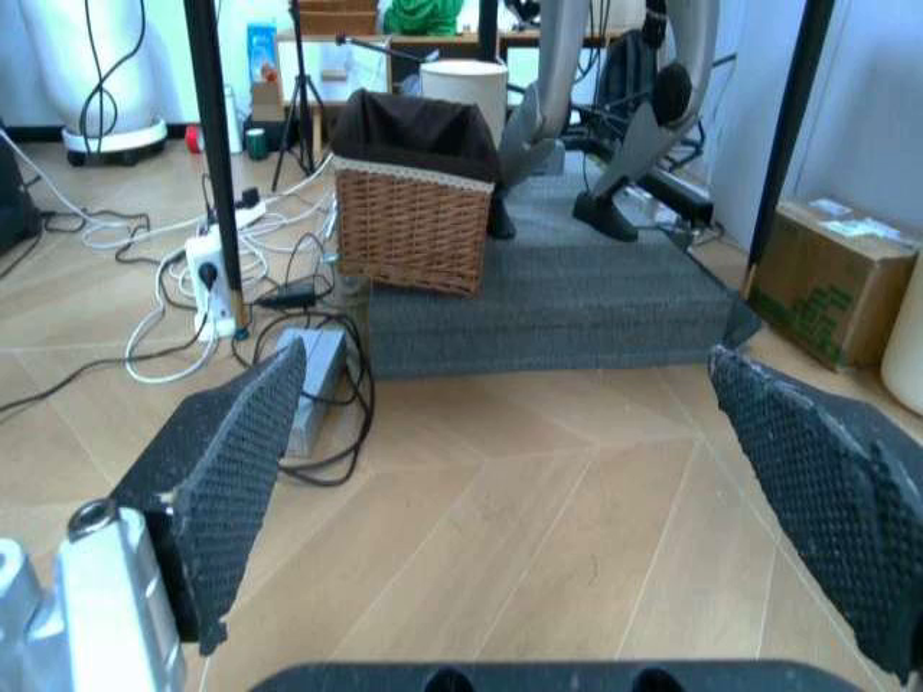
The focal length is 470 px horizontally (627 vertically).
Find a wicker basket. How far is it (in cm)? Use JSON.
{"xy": [411, 222], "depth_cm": 91.4}
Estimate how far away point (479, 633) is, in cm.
60.2
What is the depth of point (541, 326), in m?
0.968
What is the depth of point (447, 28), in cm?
213.3
